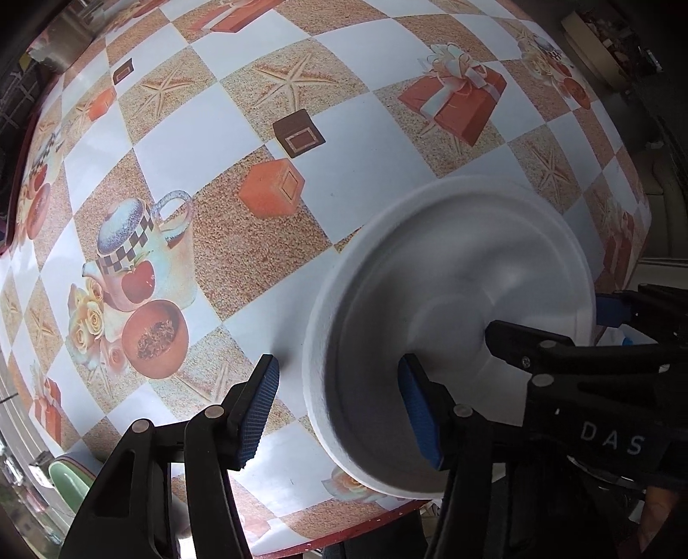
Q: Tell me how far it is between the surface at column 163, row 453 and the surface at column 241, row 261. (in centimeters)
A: 8.6 cm.
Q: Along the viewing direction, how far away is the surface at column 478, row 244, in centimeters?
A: 9.6 cm.
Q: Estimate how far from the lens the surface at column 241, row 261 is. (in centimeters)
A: 11.4 cm.
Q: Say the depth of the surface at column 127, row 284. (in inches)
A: 4.3 in.
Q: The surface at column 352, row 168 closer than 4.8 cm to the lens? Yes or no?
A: No.
